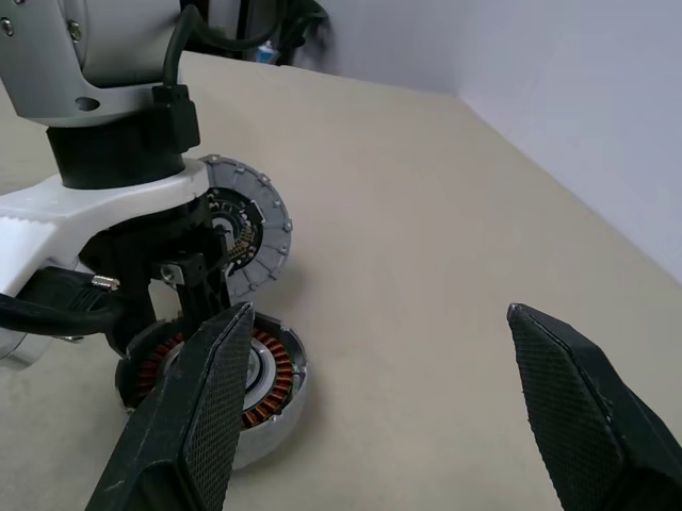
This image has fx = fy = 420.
In the actual world, point <149, 233> is how far from point <101, 301>? (Unit: centimeters)
4.4 centimetres
quick q: point <101, 301> under 6 centimetres from the cam?
no
Estimate the extra distance from the camera to point <149, 233> compared with point <88, 214>. (Unit: centimeters)
2.4 centimetres
Tell me if point <88, 458> is nearer to the camera than 8 centimetres.
no
Distance from point <297, 409> to point <258, 462>? (Unit: centimeters)
3.3 centimetres
Hey, which is nearer the camera, point <297, 409> or point <145, 196>?
point <145, 196>
what depth is point <258, 462> at
(Unit: centimeters)
21.1 centimetres
